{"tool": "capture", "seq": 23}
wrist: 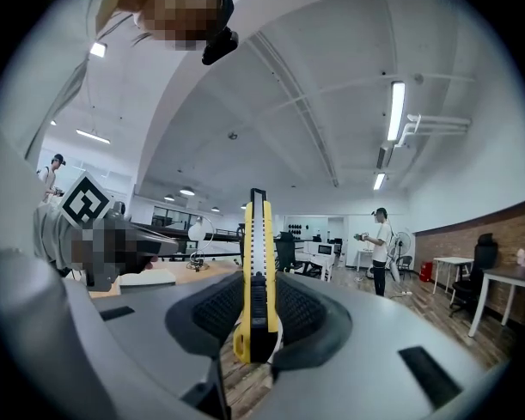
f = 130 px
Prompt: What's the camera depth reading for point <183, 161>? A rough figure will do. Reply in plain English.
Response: It's about 4.2 m away.

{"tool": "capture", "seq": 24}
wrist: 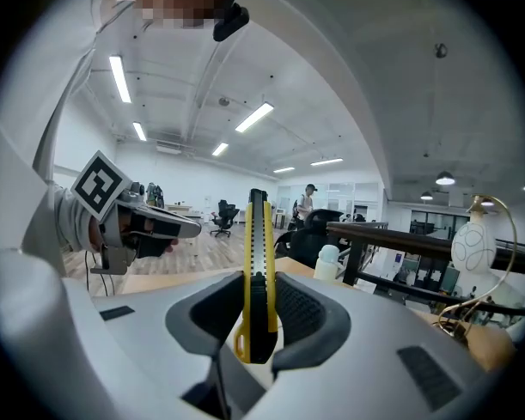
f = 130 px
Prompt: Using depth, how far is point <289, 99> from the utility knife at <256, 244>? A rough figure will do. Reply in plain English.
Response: Around 3.5 m, point to point.

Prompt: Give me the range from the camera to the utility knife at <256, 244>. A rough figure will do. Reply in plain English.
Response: About 0.1 m from the camera.

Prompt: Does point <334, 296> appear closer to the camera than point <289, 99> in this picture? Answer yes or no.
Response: Yes

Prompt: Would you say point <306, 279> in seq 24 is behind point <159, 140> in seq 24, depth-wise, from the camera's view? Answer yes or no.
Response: No

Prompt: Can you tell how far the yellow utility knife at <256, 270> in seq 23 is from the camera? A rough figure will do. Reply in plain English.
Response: I'd say 0.1 m.

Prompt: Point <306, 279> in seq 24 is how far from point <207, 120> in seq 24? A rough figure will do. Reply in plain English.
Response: Just about 4.5 m.

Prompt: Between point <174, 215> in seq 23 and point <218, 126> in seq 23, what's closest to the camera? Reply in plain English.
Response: Point <218, 126> in seq 23 is in front.

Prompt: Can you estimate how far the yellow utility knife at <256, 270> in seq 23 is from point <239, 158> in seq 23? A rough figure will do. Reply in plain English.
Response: Around 4.4 m, point to point.

